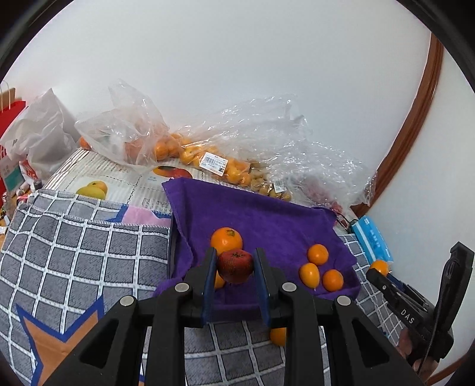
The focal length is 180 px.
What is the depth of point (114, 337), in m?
0.04
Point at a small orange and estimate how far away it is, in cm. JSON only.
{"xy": [226, 239], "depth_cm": 22.9}
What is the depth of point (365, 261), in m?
0.36
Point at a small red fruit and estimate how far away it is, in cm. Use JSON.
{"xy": [234, 264], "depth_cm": 10.7}
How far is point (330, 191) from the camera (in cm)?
41.4
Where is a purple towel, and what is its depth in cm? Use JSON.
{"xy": [284, 228], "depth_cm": 34.9}
